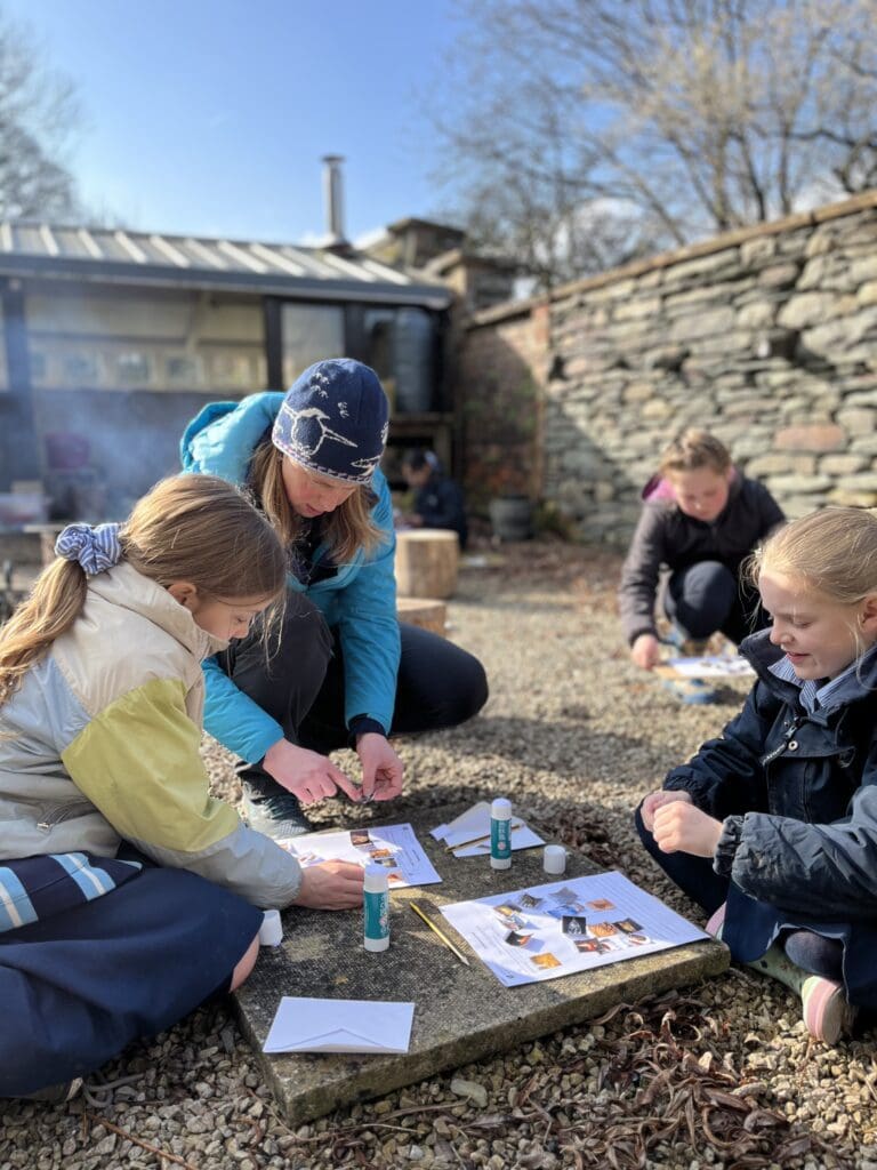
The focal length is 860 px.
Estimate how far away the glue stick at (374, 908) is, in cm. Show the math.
Endpoints: (375, 863), (376, 953)
Physical size ≈ 19.3 cm
Apparent size = sqrt((376 - 375)^2 + (953 - 863)^2) = 90 px
Depth = focal length * physical size / apparent size = 860 * 19.3 / 90 = 184.4 cm
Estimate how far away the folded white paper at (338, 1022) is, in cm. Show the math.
Endpoints: (270, 1025), (412, 1025)
Physical size ≈ 26.5 cm
Apparent size = 412 - 270 = 142 px
Depth = focal length * physical size / apparent size = 860 * 26.5 / 142 = 160.5 cm
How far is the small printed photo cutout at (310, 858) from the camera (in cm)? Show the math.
Endpoints: (295, 856), (326, 861)
Physical size ≈ 8.1 cm
Apparent size = sqrt((326 - 295)^2 + (861 - 856)^2) = 31 px
Depth = focal length * physical size / apparent size = 860 * 8.1 / 31 = 224.7 cm
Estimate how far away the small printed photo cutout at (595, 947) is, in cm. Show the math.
Endpoints: (574, 945), (612, 947)
Physical size ≈ 8.4 cm
Apparent size = sqrt((612 - 574)^2 + (947 - 945)^2) = 38 px
Depth = focal length * physical size / apparent size = 860 * 8.4 / 38 = 190.1 cm
